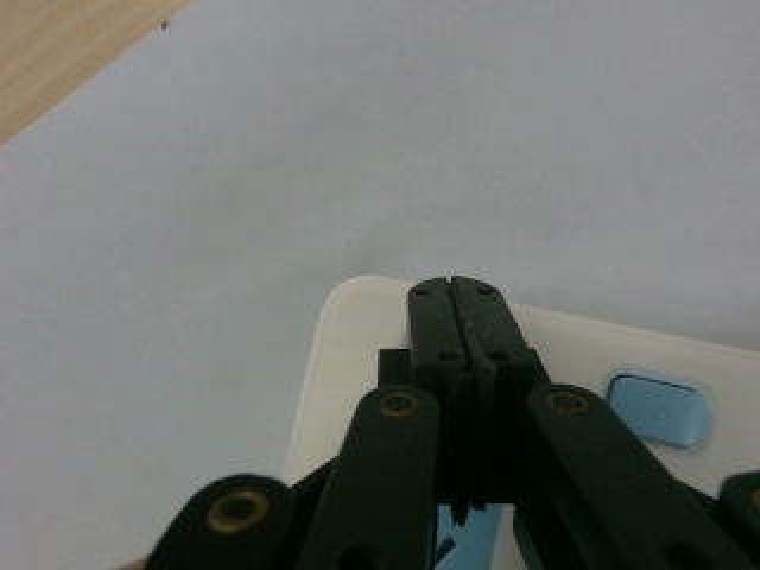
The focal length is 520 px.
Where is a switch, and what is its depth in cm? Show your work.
Location: (661, 409)
Endpoints: (609, 399), (708, 423)
Size in pixels = sqrt((708 - 609)^2 + (423 - 399)^2) = 102 px
True size: about 1.9 cm
Distance = focal length * true size / size in pixels = 520 * 1.9 / 102 = 9.7 cm
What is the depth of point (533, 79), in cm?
14.8
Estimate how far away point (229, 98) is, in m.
0.169
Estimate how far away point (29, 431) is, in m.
0.167
